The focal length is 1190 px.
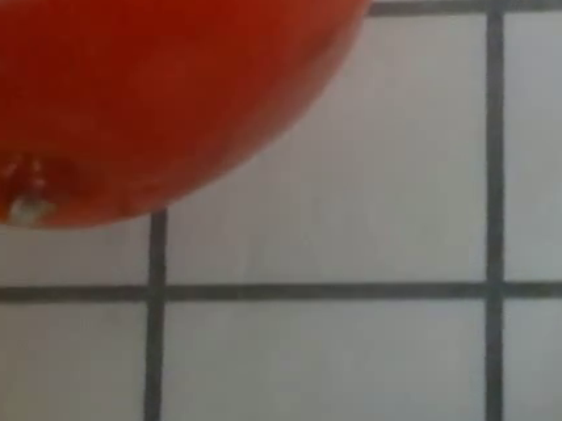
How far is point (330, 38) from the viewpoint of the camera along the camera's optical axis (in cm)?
13.4

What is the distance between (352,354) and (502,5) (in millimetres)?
54

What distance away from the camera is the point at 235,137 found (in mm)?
132

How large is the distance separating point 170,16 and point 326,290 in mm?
62

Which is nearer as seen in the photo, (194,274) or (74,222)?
(74,222)

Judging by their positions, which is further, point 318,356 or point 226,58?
point 318,356

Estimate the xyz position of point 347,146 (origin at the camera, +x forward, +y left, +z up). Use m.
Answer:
(0.171, -0.009, 0.009)

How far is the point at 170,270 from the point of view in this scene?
17.7cm

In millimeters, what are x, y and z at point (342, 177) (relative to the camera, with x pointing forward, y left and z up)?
(171, -9, 5)

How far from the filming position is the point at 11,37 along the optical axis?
4.56 inches

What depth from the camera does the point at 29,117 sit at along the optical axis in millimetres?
121

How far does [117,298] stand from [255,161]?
0.028m

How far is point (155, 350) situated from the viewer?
0.578 feet

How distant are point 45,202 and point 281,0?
0.033 m

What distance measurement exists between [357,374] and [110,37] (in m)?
0.068

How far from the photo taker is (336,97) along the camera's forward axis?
173mm

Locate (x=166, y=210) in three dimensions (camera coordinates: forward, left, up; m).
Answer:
(0.179, 0.016, 0.000)

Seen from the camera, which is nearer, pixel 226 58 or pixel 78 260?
pixel 226 58

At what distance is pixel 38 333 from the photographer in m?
0.182

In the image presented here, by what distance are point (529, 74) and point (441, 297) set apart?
3.4cm

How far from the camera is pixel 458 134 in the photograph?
0.166 metres
